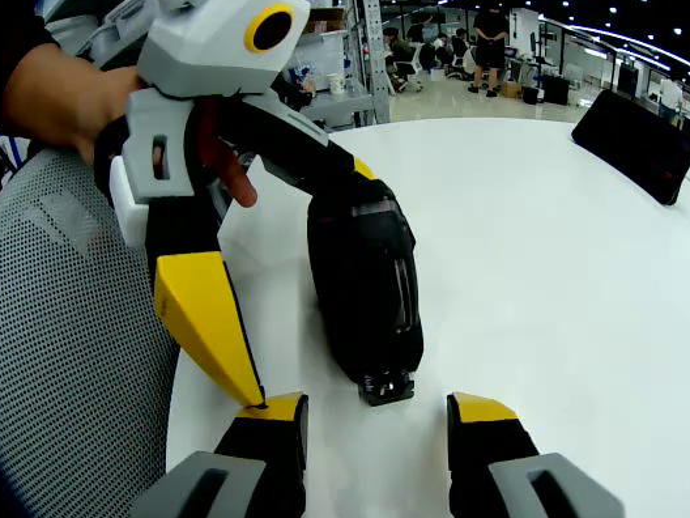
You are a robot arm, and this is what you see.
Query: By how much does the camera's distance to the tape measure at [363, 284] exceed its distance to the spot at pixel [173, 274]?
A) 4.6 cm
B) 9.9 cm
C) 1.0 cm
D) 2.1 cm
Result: A) 4.6 cm
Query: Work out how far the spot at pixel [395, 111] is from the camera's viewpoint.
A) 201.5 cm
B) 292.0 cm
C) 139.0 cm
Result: B) 292.0 cm
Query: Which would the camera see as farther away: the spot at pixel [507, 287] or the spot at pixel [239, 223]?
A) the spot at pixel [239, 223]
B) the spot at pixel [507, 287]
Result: A) the spot at pixel [239, 223]
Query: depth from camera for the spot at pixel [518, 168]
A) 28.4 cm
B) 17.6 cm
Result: A) 28.4 cm
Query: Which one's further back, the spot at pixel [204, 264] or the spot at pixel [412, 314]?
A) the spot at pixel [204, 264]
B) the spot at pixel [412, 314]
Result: B) the spot at pixel [412, 314]
